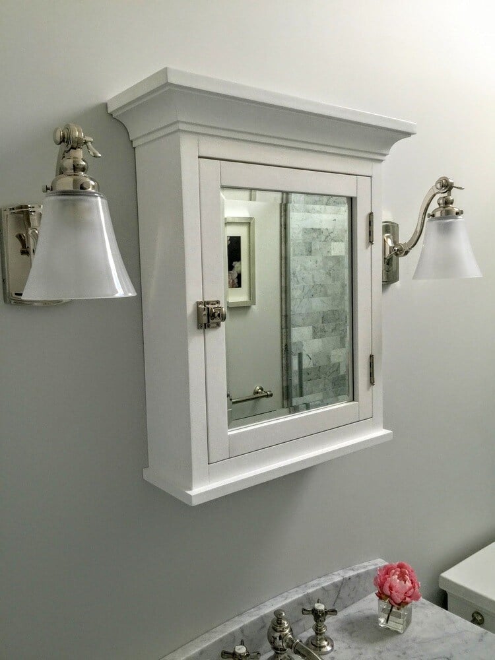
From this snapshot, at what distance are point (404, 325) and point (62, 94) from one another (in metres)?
0.92

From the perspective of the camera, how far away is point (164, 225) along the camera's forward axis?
889 mm

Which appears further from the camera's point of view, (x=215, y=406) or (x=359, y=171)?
(x=359, y=171)

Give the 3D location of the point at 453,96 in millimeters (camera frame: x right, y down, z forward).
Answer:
(520, -590, 1485)

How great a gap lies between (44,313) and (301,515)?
698 millimetres

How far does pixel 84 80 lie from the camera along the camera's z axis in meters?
0.88

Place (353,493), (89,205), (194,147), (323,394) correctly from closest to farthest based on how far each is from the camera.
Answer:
(89,205) → (194,147) → (323,394) → (353,493)

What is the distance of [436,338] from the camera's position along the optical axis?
150cm

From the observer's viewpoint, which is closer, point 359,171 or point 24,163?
point 24,163

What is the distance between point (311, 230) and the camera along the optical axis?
1021mm

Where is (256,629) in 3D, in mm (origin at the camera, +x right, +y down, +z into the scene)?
(17, 580, 1138)

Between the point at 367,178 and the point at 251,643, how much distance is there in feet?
2.97

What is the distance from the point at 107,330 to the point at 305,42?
70 centimetres

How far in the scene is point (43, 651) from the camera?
2.97ft

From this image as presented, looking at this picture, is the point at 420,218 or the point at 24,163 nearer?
the point at 24,163

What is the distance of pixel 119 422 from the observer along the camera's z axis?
0.96 m

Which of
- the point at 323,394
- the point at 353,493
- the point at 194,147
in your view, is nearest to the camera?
the point at 194,147

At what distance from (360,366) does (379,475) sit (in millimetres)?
428

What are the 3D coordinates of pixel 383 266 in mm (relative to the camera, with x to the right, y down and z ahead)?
(300, -141, 1303)

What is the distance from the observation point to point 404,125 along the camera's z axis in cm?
108

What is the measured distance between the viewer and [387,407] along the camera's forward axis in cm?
140

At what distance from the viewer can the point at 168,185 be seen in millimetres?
868

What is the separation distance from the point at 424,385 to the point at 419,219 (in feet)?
1.47
